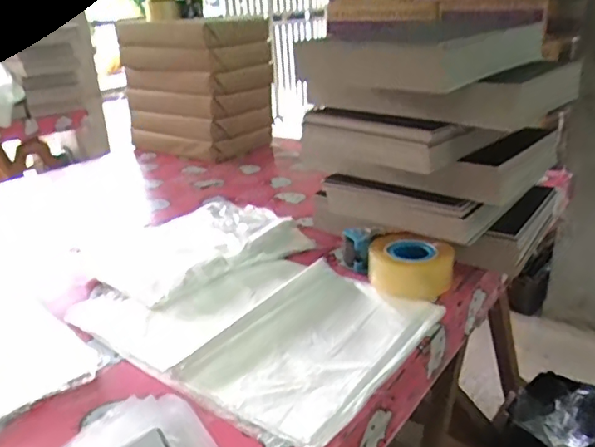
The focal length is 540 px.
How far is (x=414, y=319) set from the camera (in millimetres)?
731

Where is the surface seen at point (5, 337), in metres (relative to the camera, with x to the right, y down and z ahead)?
(-0.387, 0.152, 0.716)

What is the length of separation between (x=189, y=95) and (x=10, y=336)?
2.924ft

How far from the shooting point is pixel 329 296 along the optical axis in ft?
2.563

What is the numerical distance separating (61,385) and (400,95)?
620mm

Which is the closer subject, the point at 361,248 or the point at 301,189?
the point at 361,248

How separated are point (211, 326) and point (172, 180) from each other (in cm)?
73.1

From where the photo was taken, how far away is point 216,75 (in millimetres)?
1424

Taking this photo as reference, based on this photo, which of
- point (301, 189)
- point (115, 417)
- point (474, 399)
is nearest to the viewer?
point (115, 417)

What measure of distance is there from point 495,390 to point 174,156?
1.259 m

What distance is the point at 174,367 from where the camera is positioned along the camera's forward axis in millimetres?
648

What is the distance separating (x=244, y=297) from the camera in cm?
81.5

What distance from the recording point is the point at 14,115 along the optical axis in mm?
2165

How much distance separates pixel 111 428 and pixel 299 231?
63.9 centimetres

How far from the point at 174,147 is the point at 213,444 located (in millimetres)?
1274

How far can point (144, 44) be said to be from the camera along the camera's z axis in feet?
4.821

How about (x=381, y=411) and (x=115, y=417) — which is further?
(x=381, y=411)

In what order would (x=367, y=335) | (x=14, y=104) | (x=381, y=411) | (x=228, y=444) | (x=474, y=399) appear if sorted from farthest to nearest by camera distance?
(x=14, y=104) > (x=474, y=399) > (x=367, y=335) > (x=381, y=411) > (x=228, y=444)

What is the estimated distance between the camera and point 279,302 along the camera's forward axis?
749 mm

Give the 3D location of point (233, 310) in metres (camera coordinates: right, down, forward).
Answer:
(-0.093, 0.126, 0.784)

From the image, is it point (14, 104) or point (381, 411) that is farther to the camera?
point (14, 104)

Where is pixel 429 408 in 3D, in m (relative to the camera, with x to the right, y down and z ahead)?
(0.322, 0.452, 1.320)

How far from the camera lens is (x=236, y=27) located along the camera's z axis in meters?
1.385
